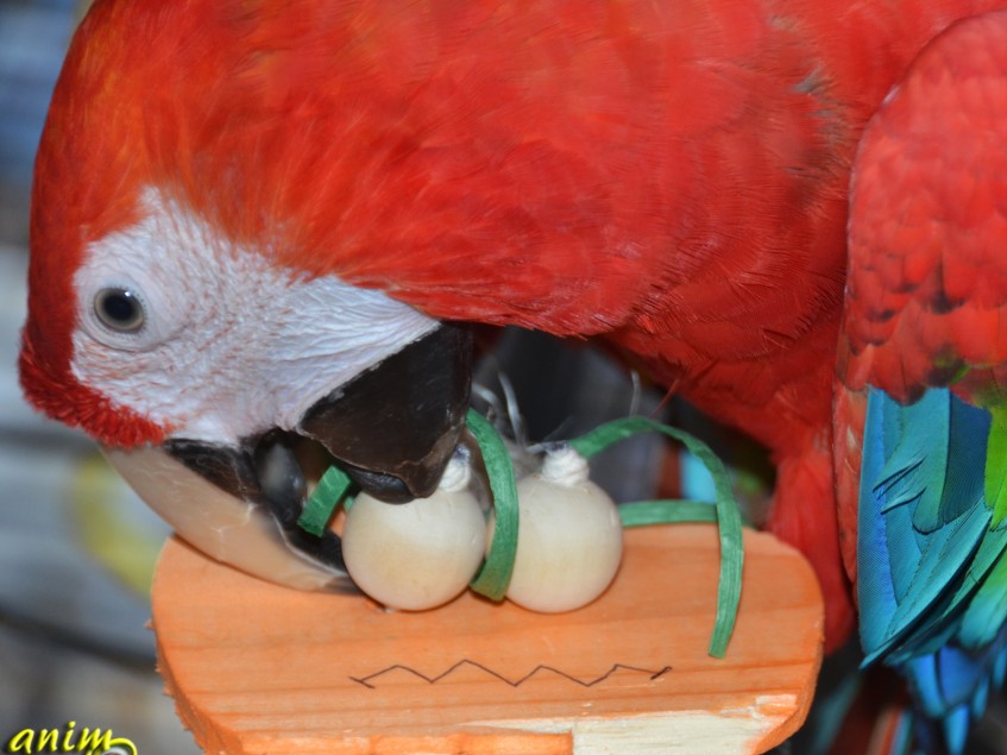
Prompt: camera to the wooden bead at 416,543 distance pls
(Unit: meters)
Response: 0.328 m.

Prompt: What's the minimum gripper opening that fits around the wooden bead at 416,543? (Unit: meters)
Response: 0.025 m.

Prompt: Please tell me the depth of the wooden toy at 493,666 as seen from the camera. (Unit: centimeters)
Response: 32.9 cm.

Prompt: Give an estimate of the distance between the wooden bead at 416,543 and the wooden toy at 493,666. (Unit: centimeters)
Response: 2.7 cm.

